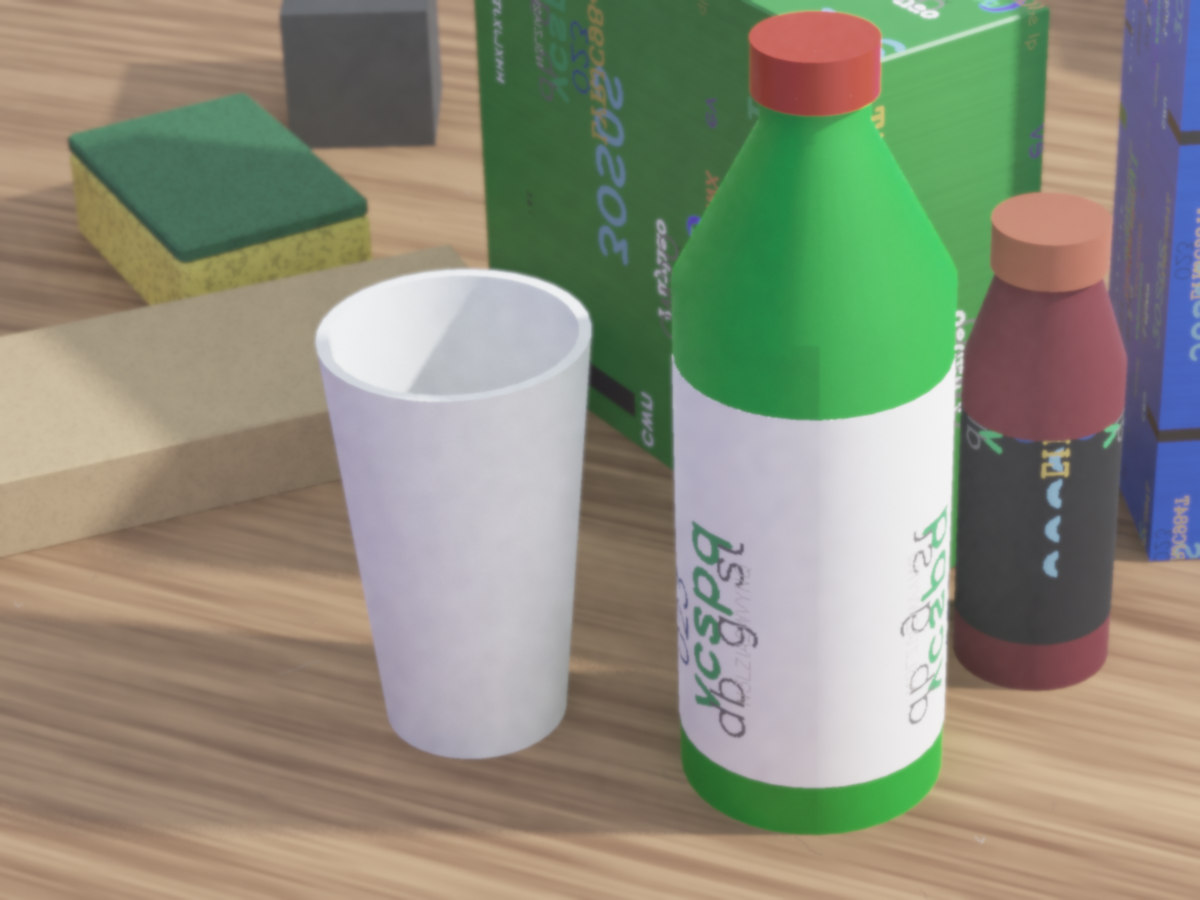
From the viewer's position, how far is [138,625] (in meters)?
0.859

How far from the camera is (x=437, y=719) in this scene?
79.4 cm

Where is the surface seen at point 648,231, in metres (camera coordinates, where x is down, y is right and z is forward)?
(-0.064, 0.014, 0.889)

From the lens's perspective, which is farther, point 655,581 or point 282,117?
point 282,117

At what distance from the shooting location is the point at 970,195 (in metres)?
0.811

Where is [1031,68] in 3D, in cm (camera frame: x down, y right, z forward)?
(-10.1, 11.4, 80.5)

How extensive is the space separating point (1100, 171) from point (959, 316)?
0.282 meters

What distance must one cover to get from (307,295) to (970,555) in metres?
0.263

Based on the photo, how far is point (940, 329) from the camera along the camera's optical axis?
711 millimetres

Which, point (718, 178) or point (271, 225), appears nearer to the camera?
point (718, 178)

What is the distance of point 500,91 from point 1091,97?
11.84 inches

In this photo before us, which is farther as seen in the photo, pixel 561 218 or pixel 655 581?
pixel 561 218

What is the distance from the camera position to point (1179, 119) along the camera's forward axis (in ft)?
2.632

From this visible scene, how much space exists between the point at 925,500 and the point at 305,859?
0.591ft

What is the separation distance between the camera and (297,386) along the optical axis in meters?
0.921

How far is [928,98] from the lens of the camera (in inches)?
31.02

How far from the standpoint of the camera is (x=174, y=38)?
122.2 cm
